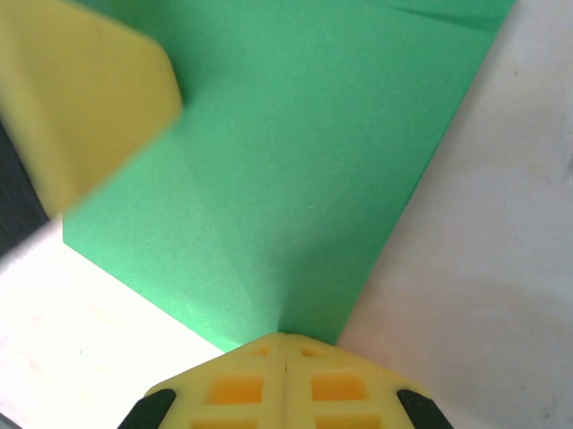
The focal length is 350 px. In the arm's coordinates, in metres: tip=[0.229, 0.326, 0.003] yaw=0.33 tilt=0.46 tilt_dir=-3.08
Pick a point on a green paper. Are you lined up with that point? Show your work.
Green paper: at (249, 222)
Going straight down, the gripper lands at: (289, 351)
Gap right in the image ≈ -0.009 m
Gap up in the image ≈ 0.036 m
Image right, in the arm's axes = (cos(yaw), sin(yaw)) = (cos(0.33), sin(0.33)) = (0.946, 0.324)
Image up, in the arm's axes = (-sin(yaw), cos(yaw)) = (-0.324, 0.946)
Move = gap right * image right + gap up * image up = -0.009 * (0.946, 0.324) + 0.036 * (-0.324, 0.946) = (-0.020, 0.031) m
New position = tip + move = (0.229, 0.326) + (-0.020, 0.031) = (0.209, 0.357) m
Length of the move = sqrt((-0.020)^2 + 0.031^2) = 0.037 m
Lined up (within 0.02 m)? 0.037 >= 0.02, so no
